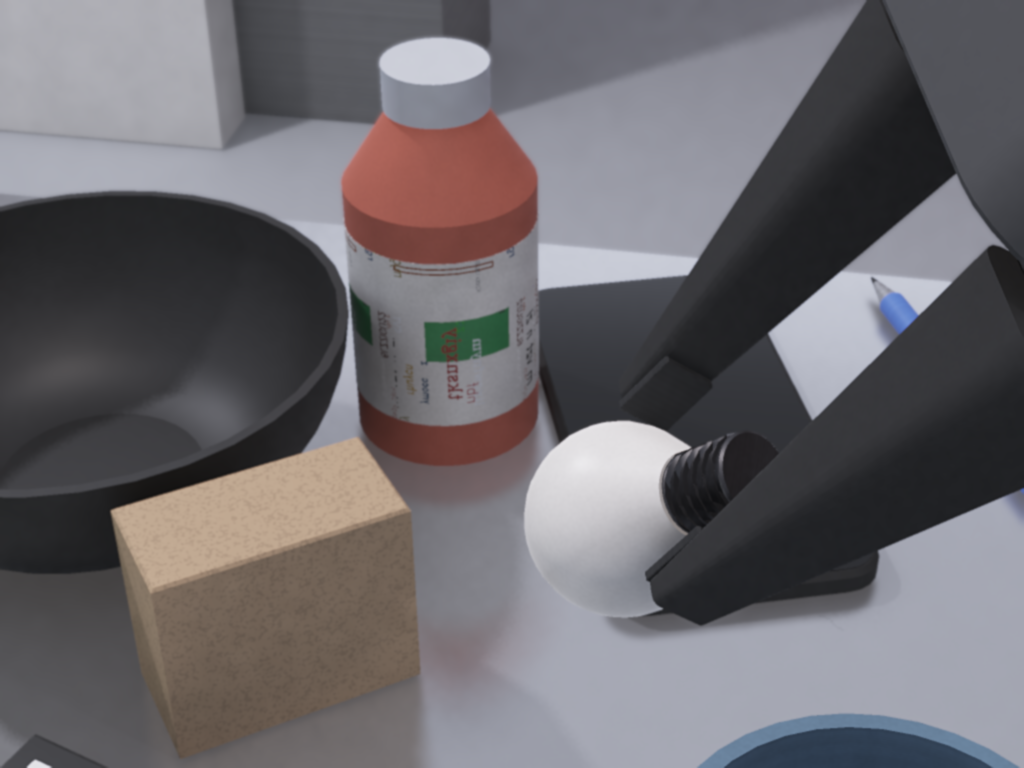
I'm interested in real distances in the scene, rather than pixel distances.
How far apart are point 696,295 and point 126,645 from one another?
20.0cm

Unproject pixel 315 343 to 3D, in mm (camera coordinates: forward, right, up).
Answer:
(507, -58, 12)

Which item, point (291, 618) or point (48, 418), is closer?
point (291, 618)

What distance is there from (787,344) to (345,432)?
148 millimetres

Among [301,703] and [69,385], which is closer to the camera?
[301,703]

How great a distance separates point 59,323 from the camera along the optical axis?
1.773 feet

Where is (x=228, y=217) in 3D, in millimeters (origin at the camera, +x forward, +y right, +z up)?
(529, -87, 51)

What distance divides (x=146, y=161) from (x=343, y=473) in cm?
190.6

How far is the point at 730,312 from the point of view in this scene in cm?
33.3

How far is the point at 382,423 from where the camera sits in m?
0.513

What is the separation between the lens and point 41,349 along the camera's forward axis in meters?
0.537

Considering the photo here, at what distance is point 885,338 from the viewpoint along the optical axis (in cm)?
56.6

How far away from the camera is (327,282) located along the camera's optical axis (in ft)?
1.631

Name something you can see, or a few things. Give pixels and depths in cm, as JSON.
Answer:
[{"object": "bottle", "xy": [442, 263], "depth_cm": 47.3}]

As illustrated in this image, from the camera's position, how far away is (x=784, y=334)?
1.866 feet

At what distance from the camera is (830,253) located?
0.325m

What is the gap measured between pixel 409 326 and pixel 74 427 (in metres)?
0.115

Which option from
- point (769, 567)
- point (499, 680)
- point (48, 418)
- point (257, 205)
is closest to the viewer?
point (769, 567)
